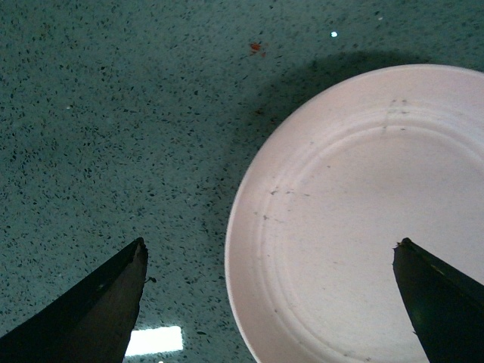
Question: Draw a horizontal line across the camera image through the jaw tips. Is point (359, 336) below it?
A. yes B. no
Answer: A

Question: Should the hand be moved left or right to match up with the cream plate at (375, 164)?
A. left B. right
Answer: B

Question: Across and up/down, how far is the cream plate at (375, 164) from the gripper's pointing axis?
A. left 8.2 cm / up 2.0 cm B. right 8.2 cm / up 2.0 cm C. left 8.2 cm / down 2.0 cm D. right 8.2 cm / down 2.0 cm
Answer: D

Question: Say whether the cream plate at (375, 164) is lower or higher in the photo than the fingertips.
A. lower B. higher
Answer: B

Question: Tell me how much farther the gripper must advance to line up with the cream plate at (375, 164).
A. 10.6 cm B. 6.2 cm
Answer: A

